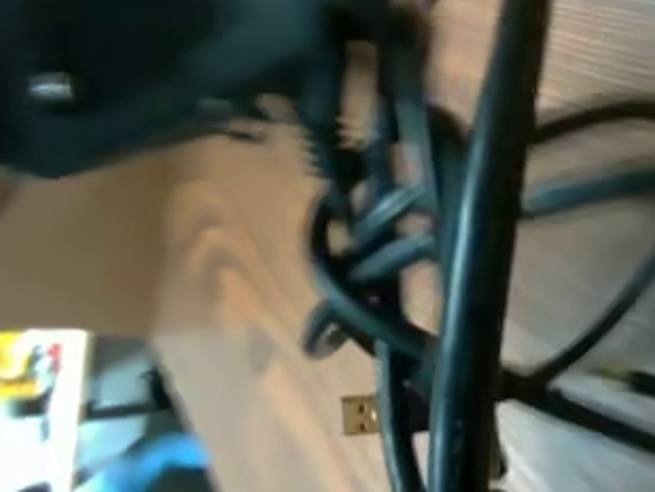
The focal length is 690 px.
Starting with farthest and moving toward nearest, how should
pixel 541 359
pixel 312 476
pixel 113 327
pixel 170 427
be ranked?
1. pixel 170 427
2. pixel 113 327
3. pixel 312 476
4. pixel 541 359

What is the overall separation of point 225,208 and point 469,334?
1.912 ft

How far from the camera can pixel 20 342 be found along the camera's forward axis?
238.6cm

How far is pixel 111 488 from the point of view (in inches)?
88.24

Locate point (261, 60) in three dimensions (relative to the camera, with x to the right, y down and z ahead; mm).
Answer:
(-12, -35, 136)

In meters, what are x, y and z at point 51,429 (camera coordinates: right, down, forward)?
(-0.805, 0.551, 2.218)

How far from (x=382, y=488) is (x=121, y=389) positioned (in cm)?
209.5

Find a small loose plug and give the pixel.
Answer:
[361, 416]

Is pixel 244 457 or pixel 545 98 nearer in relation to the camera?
pixel 545 98

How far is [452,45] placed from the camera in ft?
1.112

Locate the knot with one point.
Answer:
(372,227)

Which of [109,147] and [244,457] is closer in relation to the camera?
[109,147]

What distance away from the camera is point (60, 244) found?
799mm

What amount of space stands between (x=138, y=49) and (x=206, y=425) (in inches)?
22.61

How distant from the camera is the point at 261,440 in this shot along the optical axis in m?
0.548

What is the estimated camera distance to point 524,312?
0.933 feet

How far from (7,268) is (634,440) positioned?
71.3 cm

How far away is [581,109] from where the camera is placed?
0.260 metres

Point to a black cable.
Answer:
(488, 208)

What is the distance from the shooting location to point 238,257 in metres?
0.604
